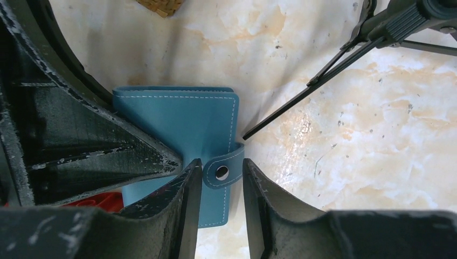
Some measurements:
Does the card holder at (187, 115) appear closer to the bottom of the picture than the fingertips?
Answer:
No.
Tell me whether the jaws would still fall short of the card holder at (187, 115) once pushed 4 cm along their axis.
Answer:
No.
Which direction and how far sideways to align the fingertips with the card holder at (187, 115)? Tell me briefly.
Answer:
Probably 2.1 cm to the left.
